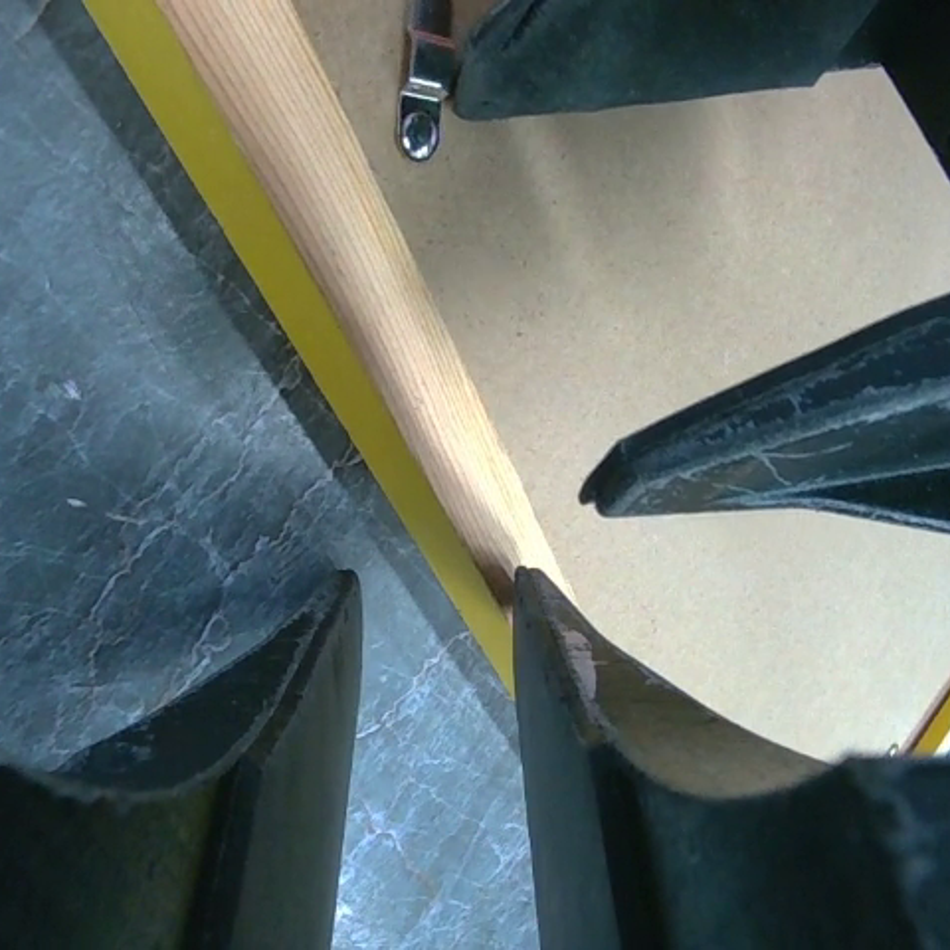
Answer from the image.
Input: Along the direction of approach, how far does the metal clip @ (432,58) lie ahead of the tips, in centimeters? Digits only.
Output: 4.3
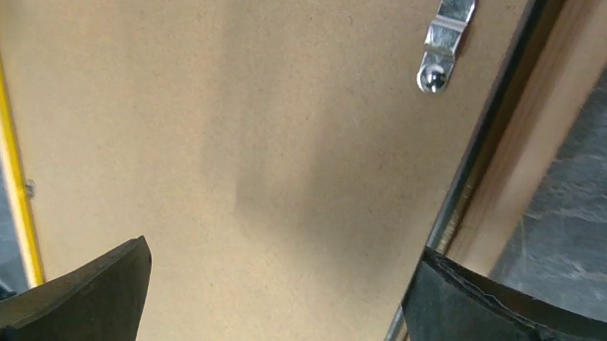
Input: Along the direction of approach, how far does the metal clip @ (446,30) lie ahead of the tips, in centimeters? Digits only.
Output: 4.7
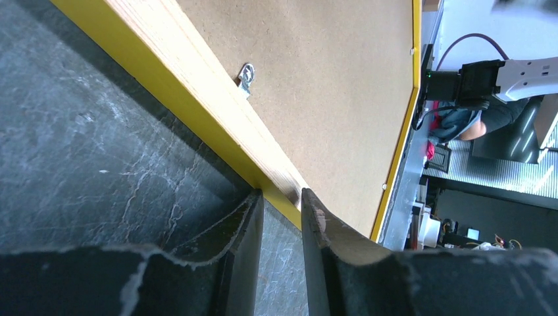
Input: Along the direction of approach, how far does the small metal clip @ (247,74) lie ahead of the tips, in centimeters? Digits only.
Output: 2.1
